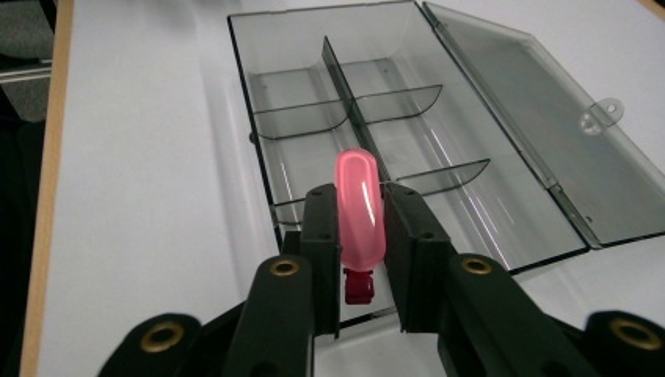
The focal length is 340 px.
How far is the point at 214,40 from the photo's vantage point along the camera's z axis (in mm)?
252

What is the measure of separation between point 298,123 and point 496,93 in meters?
0.152

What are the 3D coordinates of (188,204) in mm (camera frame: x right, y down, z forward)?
(-76, 8, 182)

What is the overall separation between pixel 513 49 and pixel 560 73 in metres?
0.041

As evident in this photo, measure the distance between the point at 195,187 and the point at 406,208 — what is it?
0.137 m

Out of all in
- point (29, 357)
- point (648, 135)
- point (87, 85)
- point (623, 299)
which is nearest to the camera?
point (29, 357)

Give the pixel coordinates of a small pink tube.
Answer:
(359, 209)

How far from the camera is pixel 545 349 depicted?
0.162 feet

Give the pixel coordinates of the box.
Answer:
(392, 124)

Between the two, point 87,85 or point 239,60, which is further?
point 87,85

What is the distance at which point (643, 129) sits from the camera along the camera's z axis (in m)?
0.244

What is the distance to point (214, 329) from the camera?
6.3 centimetres

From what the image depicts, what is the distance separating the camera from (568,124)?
0.240 metres

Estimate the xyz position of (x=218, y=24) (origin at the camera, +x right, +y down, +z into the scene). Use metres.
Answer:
(-0.087, -0.127, 0.261)

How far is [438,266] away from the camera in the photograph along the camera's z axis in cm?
7.5

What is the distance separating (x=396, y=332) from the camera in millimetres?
157

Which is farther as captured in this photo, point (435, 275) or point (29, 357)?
point (29, 357)

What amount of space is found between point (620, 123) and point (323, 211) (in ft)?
0.883

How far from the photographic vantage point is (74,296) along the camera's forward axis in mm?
154
